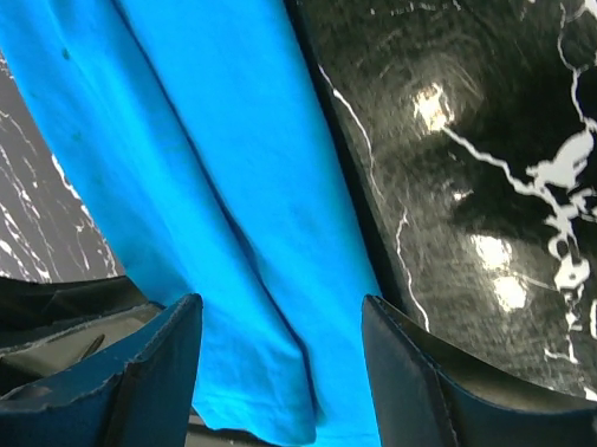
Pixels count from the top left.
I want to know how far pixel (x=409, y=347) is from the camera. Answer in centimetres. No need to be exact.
10 cm

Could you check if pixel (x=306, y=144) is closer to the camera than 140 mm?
No

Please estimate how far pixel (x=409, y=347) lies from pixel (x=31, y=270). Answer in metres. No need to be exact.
0.46 m

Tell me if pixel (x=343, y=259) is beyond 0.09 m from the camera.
Yes

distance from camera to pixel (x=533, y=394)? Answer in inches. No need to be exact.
3 in

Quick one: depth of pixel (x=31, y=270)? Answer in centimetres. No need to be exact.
45 cm

